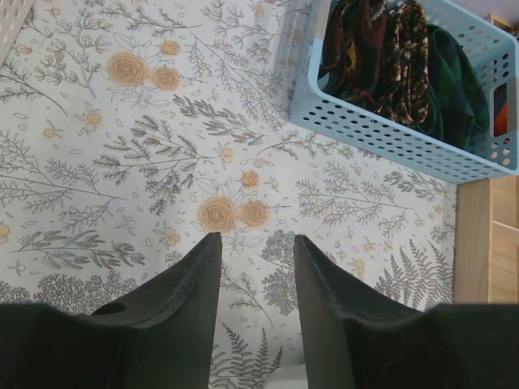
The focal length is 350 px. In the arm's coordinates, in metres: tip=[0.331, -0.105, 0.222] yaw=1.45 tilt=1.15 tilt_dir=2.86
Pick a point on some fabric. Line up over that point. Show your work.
Fabric: at (455, 83)
Spot straight below the gripper: (189, 267)
Error right in the image ≈ 0.307 m
Error up in the image ≈ 0.228 m
Image right, in the arm's axes = (cos(yaw), sin(yaw)) = (cos(1.45), sin(1.45)) = (0.121, 0.993)
Image up, in the arm's axes = (-sin(yaw), cos(yaw)) = (-0.993, 0.121)
Move = error right × image right + error up × image up = 0.307 × (0.121, 0.993) + 0.228 × (-0.993, 0.121) = (-0.189, 0.332) m
Goal = tip + move = (0.331, -0.105) + (-0.189, 0.332) = (0.142, 0.227) m
Length of the move = √((-0.189)² + 0.332²) = 0.382 m
Already lined up (within 0.02 m)? 0.382 ≥ 0.02, so no
